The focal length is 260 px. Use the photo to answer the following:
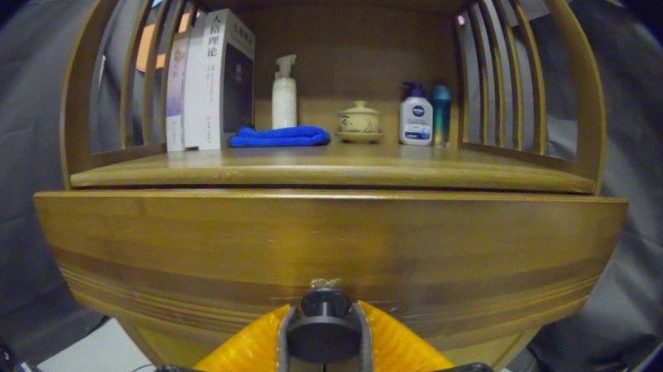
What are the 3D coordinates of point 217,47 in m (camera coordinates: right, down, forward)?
(-0.167, -0.242, 0.310)

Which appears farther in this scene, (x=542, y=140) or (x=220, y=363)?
(x=542, y=140)

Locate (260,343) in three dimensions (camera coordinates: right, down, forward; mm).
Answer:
(-31, 78, 90)

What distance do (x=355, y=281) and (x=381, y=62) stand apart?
0.495 meters

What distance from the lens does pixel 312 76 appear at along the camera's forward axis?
1.586 feet

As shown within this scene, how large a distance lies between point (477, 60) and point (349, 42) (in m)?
0.256

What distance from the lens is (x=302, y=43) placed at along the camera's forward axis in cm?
46.4

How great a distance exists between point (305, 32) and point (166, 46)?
28.2 cm

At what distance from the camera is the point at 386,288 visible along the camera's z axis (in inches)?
5.52

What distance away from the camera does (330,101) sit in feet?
1.630

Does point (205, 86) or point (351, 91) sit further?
point (351, 91)

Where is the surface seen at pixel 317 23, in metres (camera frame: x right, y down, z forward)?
(-0.027, -0.400, 0.451)

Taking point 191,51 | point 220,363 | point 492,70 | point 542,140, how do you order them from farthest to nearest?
point 492,70, point 191,51, point 542,140, point 220,363

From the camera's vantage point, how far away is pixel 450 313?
0.145 meters

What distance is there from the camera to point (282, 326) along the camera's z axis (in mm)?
106

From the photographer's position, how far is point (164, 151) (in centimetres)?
35.2

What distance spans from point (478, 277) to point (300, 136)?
0.307m

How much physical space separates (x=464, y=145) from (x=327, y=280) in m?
0.450

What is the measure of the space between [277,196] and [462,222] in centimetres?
10.1

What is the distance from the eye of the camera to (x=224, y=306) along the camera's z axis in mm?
147

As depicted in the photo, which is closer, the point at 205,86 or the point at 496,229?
the point at 496,229

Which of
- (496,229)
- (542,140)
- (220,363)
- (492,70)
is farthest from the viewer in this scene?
(492,70)

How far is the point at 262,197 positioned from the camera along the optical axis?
0.437 ft
